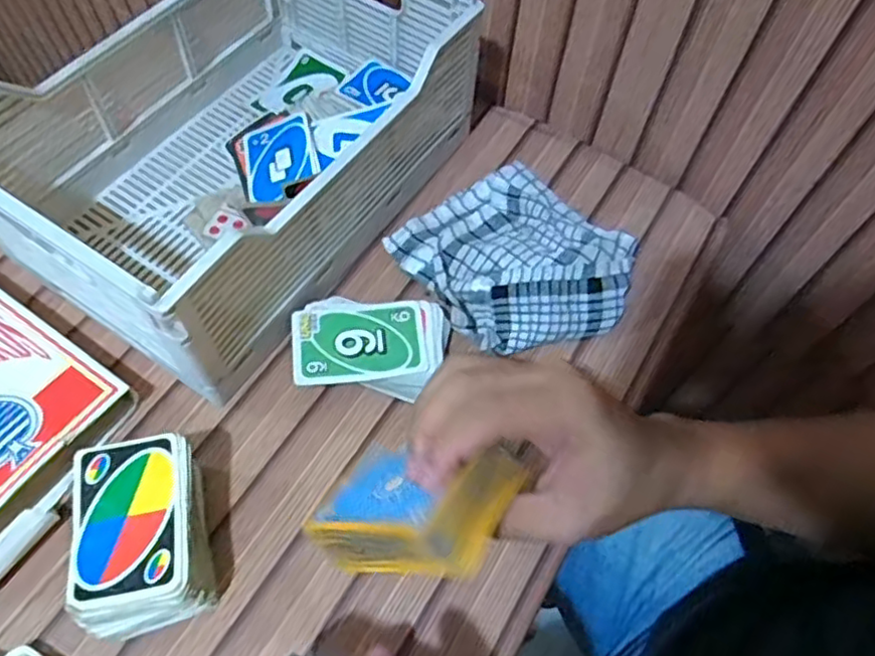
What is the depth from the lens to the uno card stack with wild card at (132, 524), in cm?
36.0
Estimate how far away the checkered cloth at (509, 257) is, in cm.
46.1
